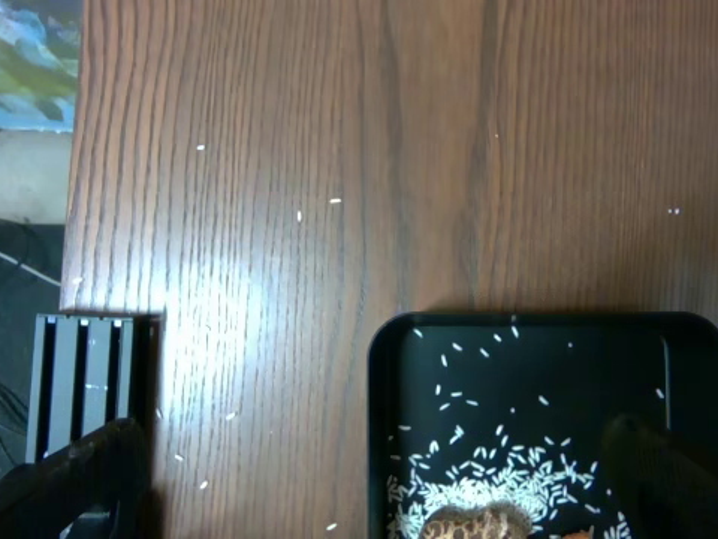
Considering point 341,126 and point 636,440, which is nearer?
point 636,440

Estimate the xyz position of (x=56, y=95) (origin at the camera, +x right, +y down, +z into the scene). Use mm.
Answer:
(-594, -342, 967)

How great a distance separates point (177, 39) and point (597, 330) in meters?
0.316

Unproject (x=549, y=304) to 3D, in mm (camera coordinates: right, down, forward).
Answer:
(115, 21, 288)

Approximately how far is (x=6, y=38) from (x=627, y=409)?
948 mm

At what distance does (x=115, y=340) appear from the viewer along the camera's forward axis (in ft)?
0.948

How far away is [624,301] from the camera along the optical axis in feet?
0.935

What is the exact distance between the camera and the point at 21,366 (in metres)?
1.151

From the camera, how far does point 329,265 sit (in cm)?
29.8

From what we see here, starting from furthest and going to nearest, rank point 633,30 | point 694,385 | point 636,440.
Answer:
point 633,30 > point 694,385 > point 636,440

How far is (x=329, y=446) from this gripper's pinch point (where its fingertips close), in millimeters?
212

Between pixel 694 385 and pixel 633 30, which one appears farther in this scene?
pixel 633 30

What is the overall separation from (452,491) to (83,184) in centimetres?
29.5

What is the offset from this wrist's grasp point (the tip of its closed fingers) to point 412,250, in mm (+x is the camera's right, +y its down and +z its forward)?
(30, -45, 200)

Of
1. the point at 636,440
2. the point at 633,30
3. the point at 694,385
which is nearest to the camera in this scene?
the point at 636,440

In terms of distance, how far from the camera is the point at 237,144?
12.02 inches

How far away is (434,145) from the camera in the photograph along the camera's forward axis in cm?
29.7

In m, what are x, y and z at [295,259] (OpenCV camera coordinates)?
(-0.039, -0.006, 0.300)

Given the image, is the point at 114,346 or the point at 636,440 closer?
the point at 636,440

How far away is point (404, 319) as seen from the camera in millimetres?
267

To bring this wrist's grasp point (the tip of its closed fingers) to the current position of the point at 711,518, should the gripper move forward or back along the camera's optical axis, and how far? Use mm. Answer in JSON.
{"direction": "back", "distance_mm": 30}

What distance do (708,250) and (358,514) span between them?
0.264m

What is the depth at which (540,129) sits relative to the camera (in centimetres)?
29.2

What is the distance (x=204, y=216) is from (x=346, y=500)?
194 millimetres

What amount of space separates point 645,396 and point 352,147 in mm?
230

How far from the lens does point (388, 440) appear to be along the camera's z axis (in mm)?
287

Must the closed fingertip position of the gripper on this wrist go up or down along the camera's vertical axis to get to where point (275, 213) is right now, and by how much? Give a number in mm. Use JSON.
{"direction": "up", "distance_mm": 69}
